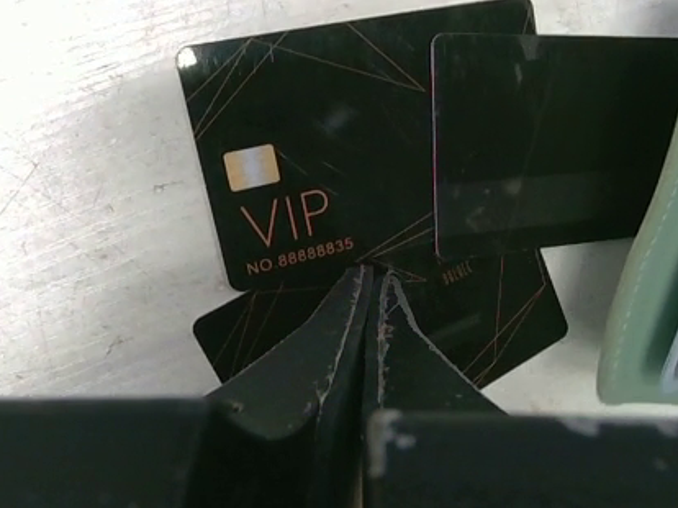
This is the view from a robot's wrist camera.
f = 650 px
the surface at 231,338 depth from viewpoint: 149 mm
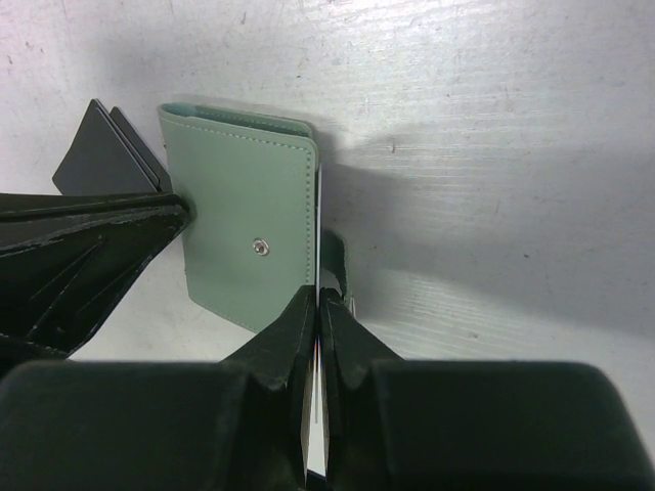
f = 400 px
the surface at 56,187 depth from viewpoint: 261 mm
